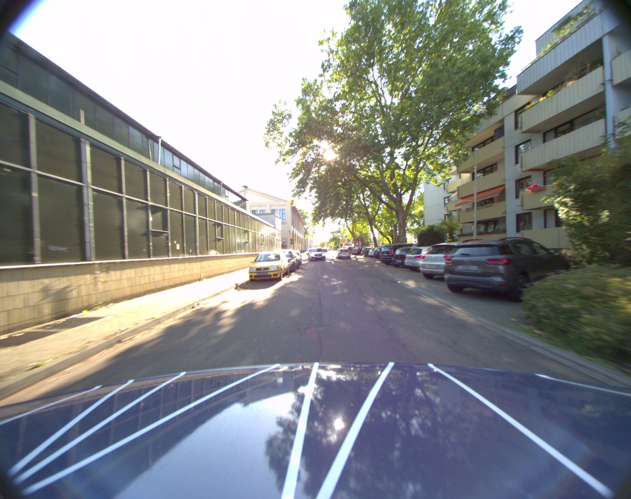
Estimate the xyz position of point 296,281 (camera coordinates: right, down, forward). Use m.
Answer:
(-1.02, 1.52, 11.38)

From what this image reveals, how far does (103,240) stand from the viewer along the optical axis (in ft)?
19.5

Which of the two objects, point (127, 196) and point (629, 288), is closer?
point (629, 288)

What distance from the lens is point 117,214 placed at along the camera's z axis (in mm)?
6471

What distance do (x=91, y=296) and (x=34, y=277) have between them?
4.04 ft

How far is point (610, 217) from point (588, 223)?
602 millimetres

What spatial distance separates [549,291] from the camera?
182 inches

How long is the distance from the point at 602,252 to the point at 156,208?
16.3 meters

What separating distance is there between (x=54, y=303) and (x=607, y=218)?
16.2m

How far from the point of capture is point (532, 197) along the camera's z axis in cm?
1511

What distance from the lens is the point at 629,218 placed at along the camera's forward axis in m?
7.36

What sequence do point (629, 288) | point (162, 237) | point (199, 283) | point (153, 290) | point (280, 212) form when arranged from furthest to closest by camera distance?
point (280, 212) > point (199, 283) > point (162, 237) > point (153, 290) > point (629, 288)

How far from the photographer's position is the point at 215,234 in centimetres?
1239

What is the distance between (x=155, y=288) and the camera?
7.71 metres

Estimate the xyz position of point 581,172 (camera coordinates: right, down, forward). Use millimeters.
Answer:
(10574, -3176, 8862)

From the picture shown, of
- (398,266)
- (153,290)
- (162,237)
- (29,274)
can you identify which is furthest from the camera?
(398,266)

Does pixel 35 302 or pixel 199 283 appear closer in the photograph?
pixel 35 302

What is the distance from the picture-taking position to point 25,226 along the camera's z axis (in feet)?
14.5

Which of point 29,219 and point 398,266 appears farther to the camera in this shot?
point 398,266

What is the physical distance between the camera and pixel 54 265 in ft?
16.0

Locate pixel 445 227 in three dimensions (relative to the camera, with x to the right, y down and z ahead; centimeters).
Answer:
(1610, -306, 2774)

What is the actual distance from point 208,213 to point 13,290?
8.07 meters

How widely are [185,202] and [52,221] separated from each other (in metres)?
5.17
